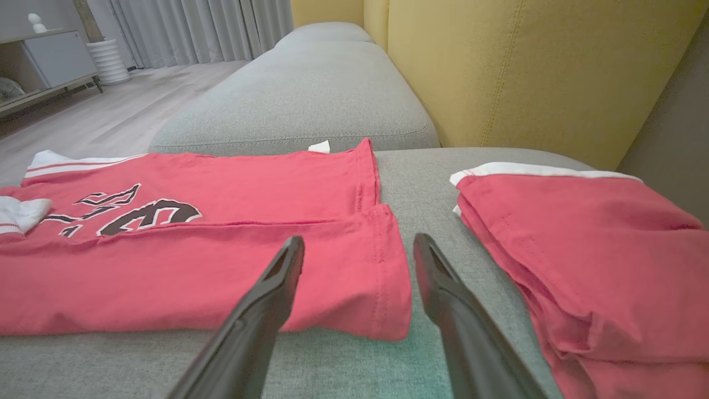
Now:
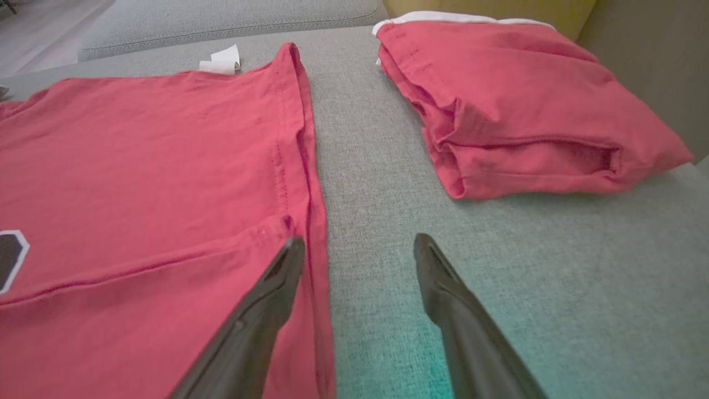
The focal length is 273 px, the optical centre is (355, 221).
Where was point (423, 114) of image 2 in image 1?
[529, 298]
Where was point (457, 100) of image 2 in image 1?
[593, 314]
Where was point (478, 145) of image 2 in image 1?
[612, 360]
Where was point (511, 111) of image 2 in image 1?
[650, 323]
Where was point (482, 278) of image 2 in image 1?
out of view
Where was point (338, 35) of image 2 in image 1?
[403, 165]
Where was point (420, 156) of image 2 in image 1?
[530, 352]
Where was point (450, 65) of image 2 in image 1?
[556, 242]
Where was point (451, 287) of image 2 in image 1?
on the gripper
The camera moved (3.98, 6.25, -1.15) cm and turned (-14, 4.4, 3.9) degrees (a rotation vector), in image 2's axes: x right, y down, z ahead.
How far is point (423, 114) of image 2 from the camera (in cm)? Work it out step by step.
Same point in image 1: (529, 298)
Lens distortion: small
With the camera's turn undone = (529, 298) rotated by (14, -4.4, -3.9) degrees = (498, 217)
Parallax in y = 217 − 114 = 103 px
Pixels from centre = 217 − 221 = -4 px
Depth = (focal length × move down − pixels from centre × move ahead) ÷ parallax = (273 × 6.25 − (-4) × (-1.15)) ÷ 103 = (1706.25 − 4.6) ÷ 103 = 1701.65 ÷ 103 = 16.5 cm
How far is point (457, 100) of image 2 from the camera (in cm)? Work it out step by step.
Same point in image 1: (593, 314)
Lens distortion: too large to triangulate
Depth ≈ 13.2 cm
